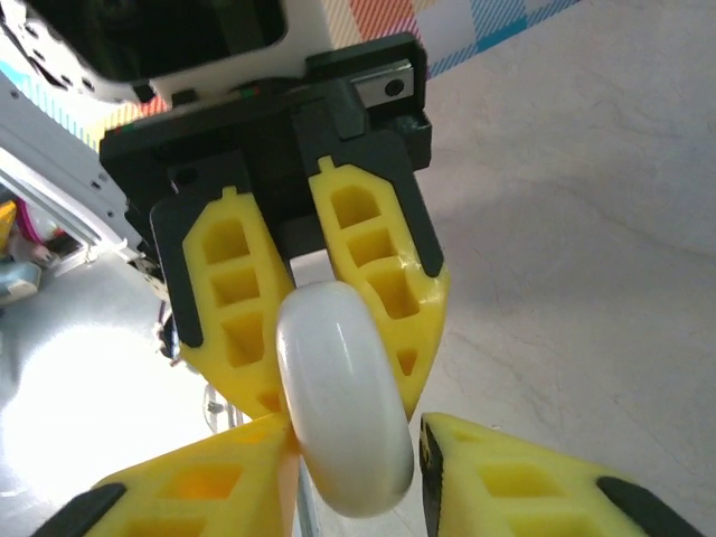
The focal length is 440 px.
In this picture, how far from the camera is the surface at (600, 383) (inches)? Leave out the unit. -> 13.4
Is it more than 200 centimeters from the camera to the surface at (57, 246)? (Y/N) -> N
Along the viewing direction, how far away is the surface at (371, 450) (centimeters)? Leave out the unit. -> 7.9
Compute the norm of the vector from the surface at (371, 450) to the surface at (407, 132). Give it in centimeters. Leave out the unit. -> 9.8
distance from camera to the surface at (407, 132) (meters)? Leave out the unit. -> 0.140
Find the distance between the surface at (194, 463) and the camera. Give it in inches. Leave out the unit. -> 2.7
